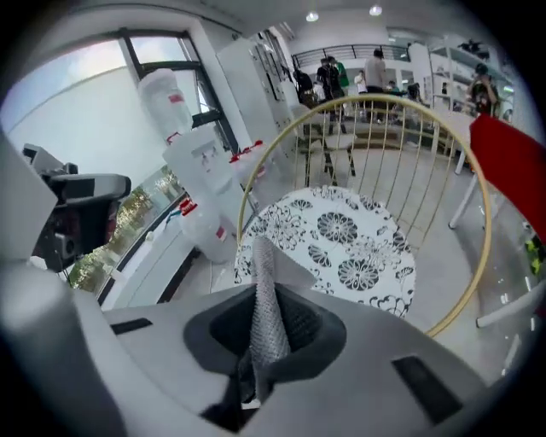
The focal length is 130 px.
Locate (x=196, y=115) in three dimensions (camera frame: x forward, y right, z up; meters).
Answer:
(1.190, -0.870, 1.284)

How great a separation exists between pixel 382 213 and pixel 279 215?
0.912ft

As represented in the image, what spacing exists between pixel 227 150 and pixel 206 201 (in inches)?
37.62

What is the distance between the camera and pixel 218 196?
2.927 feet

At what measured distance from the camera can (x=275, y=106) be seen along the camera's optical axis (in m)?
1.424

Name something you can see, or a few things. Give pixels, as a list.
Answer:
- grey mesh cloth (266, 312)

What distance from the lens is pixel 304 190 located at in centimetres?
38.9

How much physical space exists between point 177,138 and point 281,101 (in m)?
1.844

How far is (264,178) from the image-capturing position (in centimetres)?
162.5

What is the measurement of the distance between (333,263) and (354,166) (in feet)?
5.430

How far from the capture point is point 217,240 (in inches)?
35.15

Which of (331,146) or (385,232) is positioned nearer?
(385,232)

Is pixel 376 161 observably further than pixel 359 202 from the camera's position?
Yes

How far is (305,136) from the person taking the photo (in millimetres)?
875

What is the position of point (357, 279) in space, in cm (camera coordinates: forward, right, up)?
(22.1, 18.3, -11.9)

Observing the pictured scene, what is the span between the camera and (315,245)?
316 millimetres

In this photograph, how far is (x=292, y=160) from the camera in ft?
6.493

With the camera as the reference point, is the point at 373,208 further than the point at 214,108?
No
